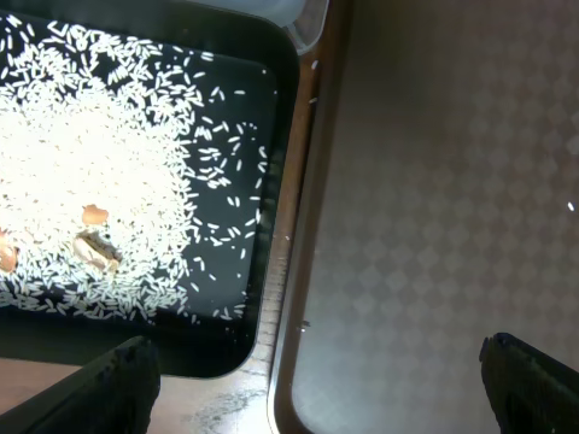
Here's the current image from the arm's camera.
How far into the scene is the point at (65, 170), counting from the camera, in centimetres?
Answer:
23.5 centimetres.
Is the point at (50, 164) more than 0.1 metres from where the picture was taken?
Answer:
Yes.
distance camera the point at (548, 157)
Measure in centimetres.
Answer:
24.6 centimetres.
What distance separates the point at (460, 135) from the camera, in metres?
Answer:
0.243 metres.
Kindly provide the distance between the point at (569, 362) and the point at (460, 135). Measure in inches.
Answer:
6.9 inches.
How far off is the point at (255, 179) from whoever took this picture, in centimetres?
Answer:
24.0 centimetres.
